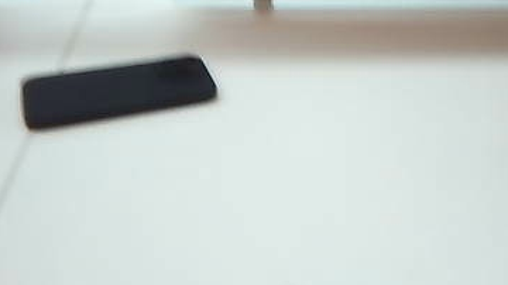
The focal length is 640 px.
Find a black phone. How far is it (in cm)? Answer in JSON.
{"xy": [65, 98], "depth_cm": 56.0}
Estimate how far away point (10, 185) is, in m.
0.48
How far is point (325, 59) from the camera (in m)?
0.67
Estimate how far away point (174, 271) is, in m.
0.41
